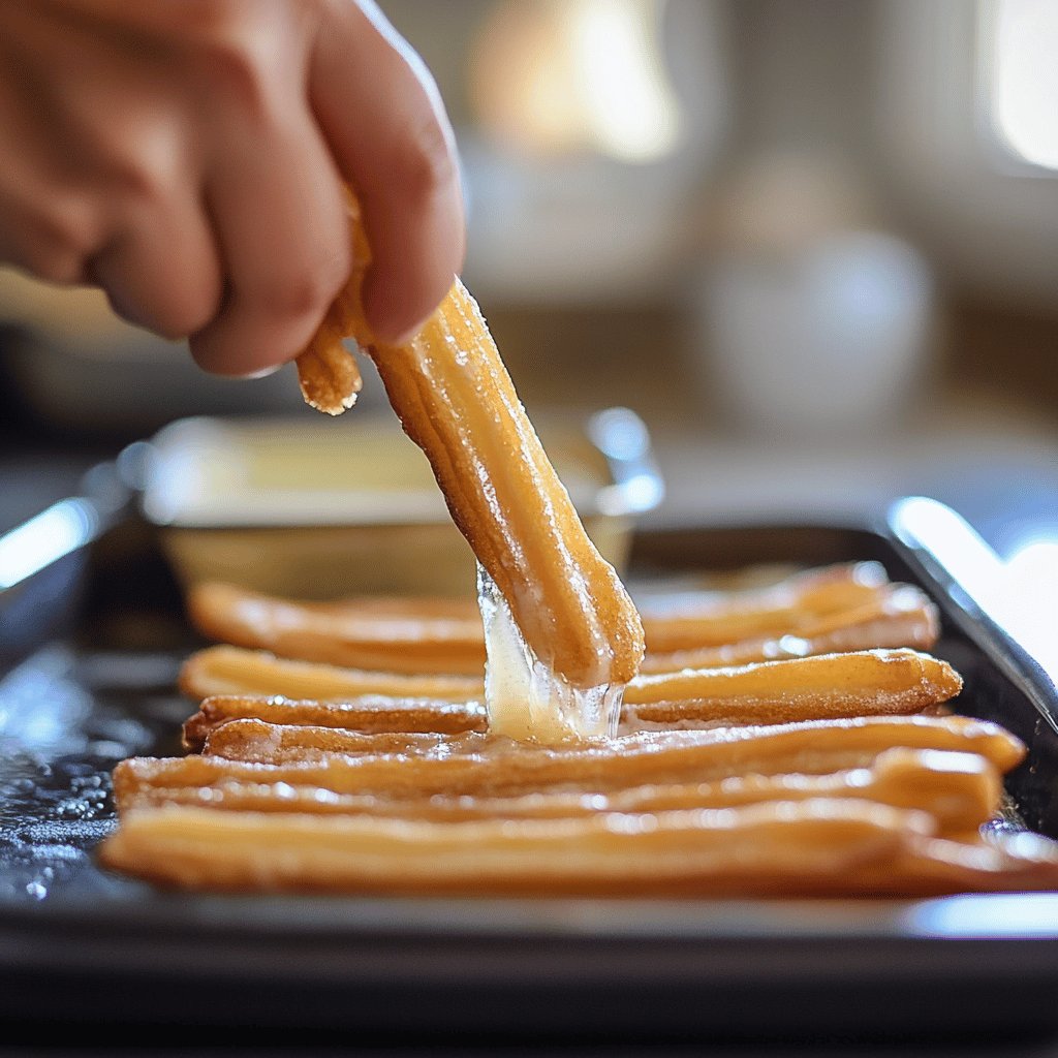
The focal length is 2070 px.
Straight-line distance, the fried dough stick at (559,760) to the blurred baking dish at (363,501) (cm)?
19.8
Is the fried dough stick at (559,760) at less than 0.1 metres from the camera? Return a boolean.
false
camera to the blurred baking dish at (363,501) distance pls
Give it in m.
0.525
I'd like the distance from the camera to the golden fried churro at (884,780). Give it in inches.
12.5
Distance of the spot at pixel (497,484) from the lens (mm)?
357
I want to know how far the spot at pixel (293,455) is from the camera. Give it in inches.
23.5
